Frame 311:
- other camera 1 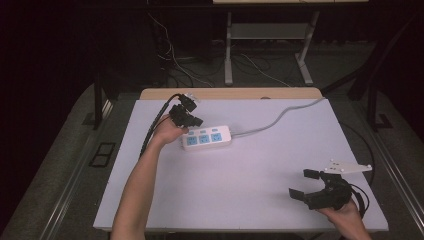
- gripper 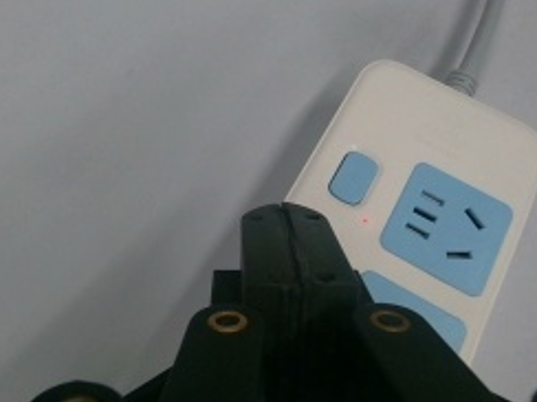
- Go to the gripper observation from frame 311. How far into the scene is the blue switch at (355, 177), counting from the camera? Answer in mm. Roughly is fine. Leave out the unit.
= 156
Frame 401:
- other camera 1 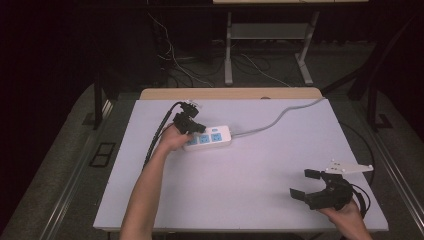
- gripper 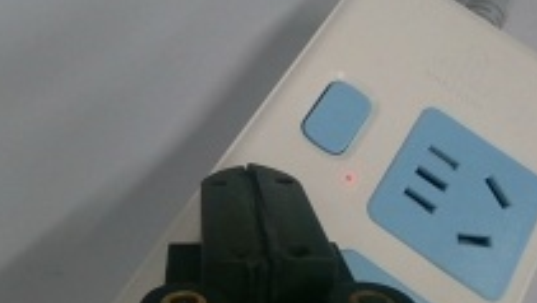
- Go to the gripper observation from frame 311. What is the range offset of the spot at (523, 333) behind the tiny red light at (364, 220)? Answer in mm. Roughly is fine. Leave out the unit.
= 24
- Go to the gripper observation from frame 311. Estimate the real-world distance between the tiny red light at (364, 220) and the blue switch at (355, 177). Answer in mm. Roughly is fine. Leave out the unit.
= 15
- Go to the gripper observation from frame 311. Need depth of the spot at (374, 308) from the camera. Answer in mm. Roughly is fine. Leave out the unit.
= 76
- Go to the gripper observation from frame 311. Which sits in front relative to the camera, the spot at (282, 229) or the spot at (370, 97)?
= spot at (282, 229)
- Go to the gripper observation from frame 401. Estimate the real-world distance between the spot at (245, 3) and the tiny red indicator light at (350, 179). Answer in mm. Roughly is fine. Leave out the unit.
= 75
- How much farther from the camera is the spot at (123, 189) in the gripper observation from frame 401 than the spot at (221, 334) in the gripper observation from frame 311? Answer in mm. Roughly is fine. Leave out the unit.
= 73
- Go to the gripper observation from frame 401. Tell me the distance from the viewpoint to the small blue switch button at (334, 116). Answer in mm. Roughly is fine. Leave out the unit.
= 129
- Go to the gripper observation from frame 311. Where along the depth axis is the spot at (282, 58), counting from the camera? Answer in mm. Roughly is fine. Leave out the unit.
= 207
